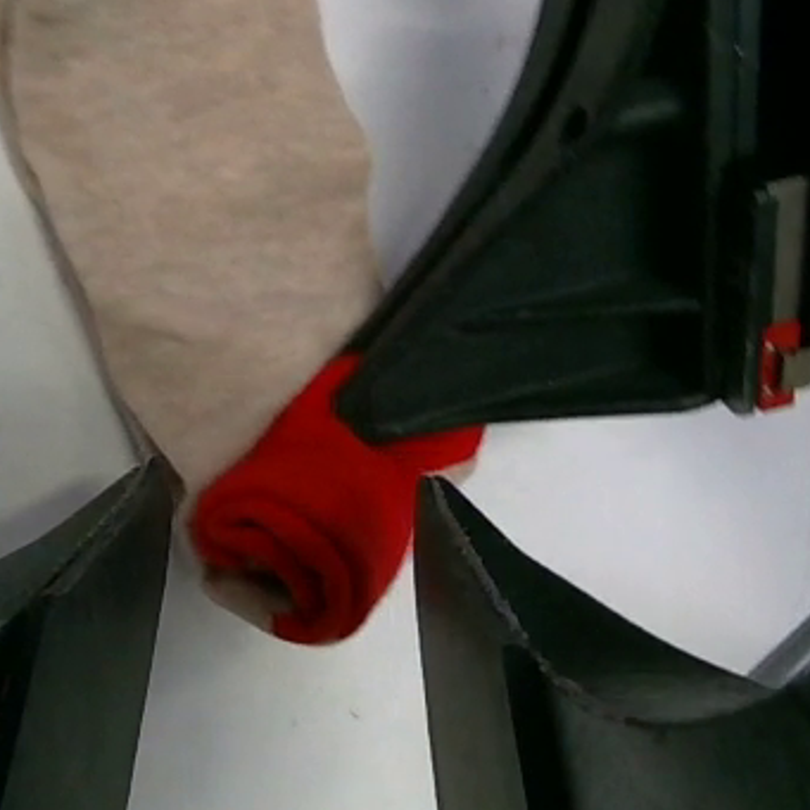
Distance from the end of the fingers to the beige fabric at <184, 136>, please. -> 81 mm
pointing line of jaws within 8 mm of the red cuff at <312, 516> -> no
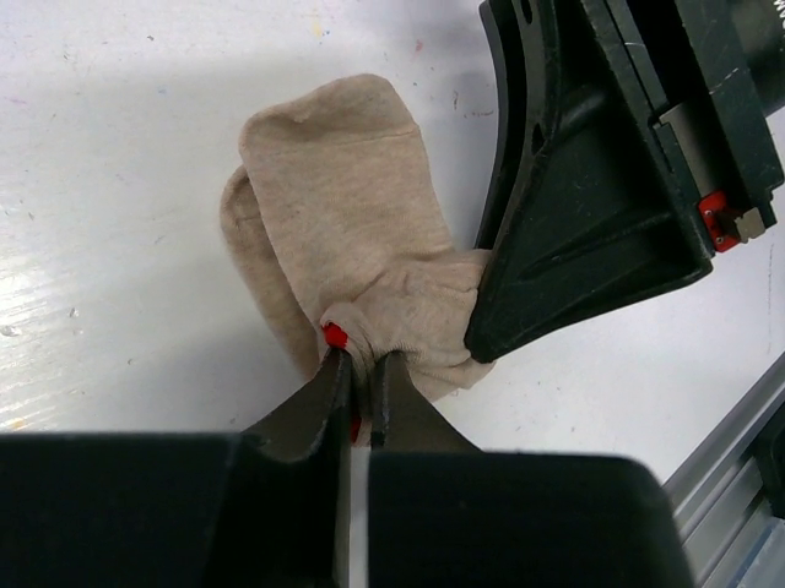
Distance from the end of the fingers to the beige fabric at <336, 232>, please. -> 42 mm
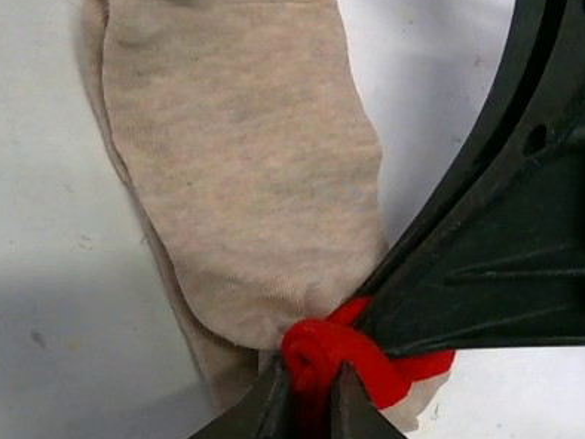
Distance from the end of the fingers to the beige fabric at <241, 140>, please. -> 68 mm
